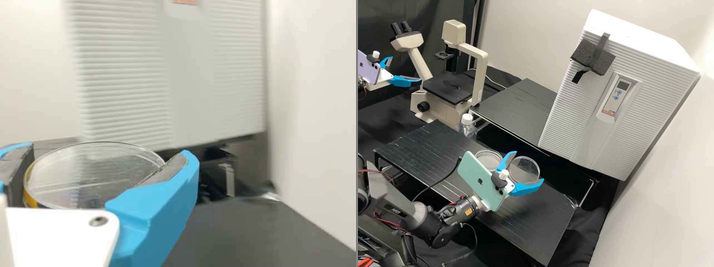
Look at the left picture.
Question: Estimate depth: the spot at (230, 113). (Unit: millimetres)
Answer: 411 millimetres.

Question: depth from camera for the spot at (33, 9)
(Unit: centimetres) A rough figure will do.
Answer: 74 centimetres.

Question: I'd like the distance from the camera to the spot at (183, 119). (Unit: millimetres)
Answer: 394 millimetres.

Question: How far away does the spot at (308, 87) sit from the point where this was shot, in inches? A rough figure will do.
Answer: 14 inches.

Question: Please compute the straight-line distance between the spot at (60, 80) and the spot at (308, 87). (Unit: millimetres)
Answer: 716 millimetres.

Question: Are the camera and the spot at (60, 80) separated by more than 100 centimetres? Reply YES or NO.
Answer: NO.

